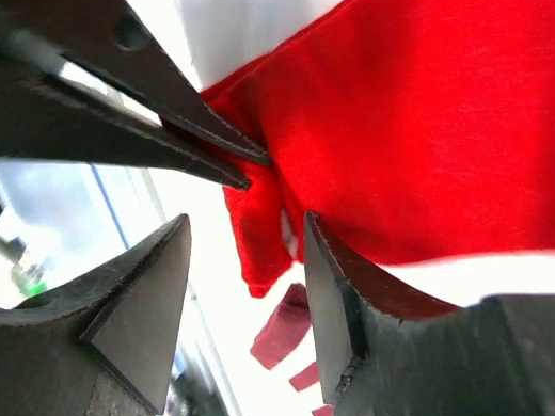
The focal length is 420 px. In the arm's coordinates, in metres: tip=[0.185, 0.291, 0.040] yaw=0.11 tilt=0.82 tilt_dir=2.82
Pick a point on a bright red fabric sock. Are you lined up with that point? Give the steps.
Bright red fabric sock: at (424, 120)
Going straight down, the gripper lands at: (274, 206)
Error right in the image ≈ 0.045 m
Error up in the image ≈ 0.046 m
Image right, in the arm's axes = (cos(yaw), sin(yaw)) = (cos(0.11), sin(0.11)) = (0.994, 0.110)
Image up, in the arm's axes = (-sin(yaw), cos(yaw)) = (-0.110, 0.994)
Move = error right × image right + error up × image up = 0.045 × (0.994, 0.110) + 0.046 × (-0.110, 0.994) = (0.040, 0.051) m
Goal = tip + move = (0.185, 0.291) + (0.040, 0.051) = (0.225, 0.342) m
Distance to move = √(0.040² + 0.051²) = 0.065 m
Lined up (within 0.02 m)? 0.065 ≥ 0.02, so no
